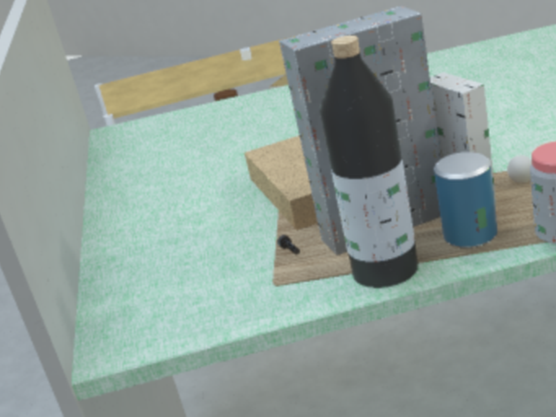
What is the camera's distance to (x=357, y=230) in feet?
3.78

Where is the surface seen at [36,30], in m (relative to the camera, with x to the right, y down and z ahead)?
(-0.391, -0.291, 1.622)

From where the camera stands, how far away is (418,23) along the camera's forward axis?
3.925ft

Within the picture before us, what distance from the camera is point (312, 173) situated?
1259 millimetres

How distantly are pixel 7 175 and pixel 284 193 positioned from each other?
40.5cm

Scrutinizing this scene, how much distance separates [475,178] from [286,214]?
329 mm

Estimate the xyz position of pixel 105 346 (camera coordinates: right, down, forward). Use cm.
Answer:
(-21.4, 17.3, 120.4)

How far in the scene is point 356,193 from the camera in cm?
112.7

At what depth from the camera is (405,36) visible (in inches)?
47.11

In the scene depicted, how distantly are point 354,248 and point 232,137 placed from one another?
2.093 feet

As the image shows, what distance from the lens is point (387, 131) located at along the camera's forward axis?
1100 mm

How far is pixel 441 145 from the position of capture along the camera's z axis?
1.31m

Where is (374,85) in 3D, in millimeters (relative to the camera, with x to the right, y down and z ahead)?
(112, -143, 1089)

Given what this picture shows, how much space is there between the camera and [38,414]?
256.5 centimetres

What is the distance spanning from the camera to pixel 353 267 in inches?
47.22
